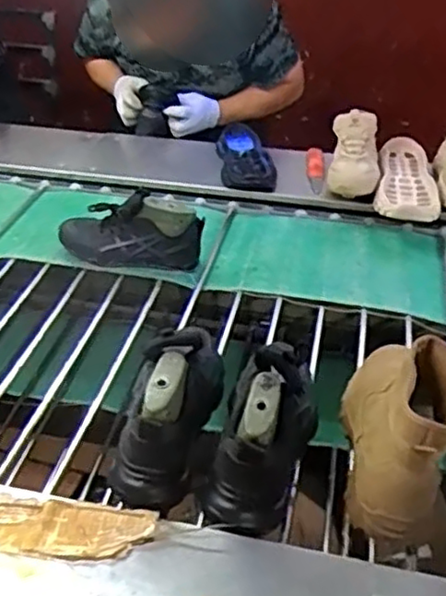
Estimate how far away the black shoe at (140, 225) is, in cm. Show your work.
Edge pixels: (59, 227), (201, 235)
True size across the view ≈ 26.1 cm
Size in the image = √((201 − 59)² + (235 − 227)²) = 142 px
Focal length ≈ 680 px
Distance from the camera = focal length × true size / size in the image = 680 × 26.1 / 142 = 125.0 cm
